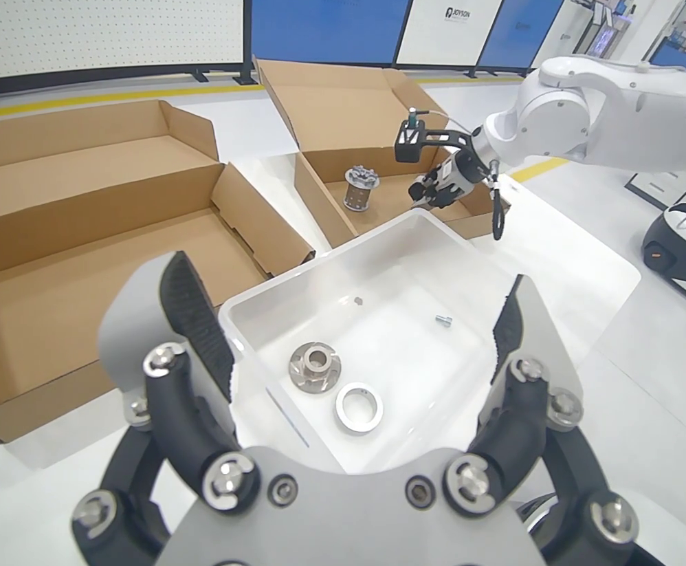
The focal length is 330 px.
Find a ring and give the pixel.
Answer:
(359,408)

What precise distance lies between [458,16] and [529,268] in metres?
2.751

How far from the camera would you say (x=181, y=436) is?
0.074 meters

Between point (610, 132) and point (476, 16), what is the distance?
2.984 metres

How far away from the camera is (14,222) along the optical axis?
33.0 cm

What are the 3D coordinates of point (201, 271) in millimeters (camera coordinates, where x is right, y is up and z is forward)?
(-181, 14, 417)

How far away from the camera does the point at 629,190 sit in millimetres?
2364

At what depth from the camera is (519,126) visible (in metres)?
0.359

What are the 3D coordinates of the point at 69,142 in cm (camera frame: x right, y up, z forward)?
(-42.3, 21.5, 46.8)

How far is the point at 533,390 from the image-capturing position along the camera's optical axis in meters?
0.081

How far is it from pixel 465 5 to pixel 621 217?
6.280 ft

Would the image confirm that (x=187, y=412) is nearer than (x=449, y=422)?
Yes

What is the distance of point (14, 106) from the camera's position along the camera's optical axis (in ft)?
4.260

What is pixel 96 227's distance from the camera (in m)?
0.396

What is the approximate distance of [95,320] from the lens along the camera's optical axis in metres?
0.347

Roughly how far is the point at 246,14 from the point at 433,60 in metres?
1.603

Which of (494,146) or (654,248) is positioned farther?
(654,248)

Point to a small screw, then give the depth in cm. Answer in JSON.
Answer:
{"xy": [445, 322], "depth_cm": 44.7}

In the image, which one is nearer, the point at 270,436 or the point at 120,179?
the point at 270,436
